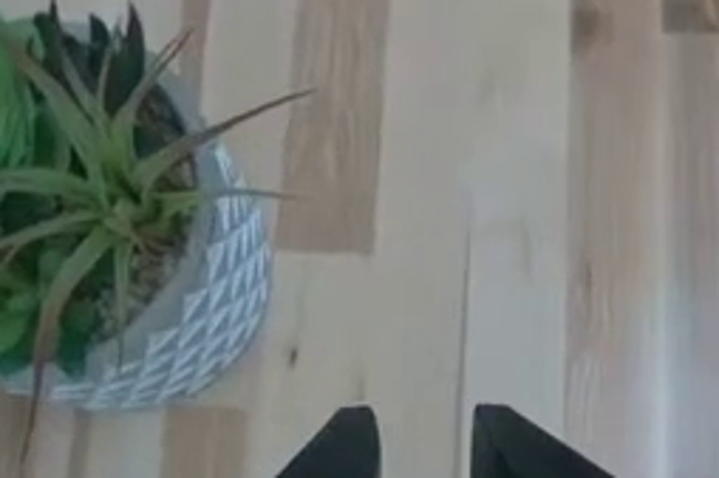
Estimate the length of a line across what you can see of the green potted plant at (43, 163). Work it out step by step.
Real size ≈ 11.8 cm
Edges: (3, 385), (69, 24)
Apparent size = √((69 − 3)² + (385 − 24)²) = 367 px
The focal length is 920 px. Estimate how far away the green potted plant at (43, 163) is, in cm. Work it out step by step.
Depth = focal length × real size ÷ apparent size = 920 × 11.8 ÷ 367 = 29.6 cm
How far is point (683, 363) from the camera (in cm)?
39.9
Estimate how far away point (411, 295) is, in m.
0.42
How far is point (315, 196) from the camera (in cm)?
43.3
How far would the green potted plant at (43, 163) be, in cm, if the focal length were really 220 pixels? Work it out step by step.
Depth = focal length × real size ÷ apparent size = 220 × 11.8 ÷ 367 = 7.1 cm
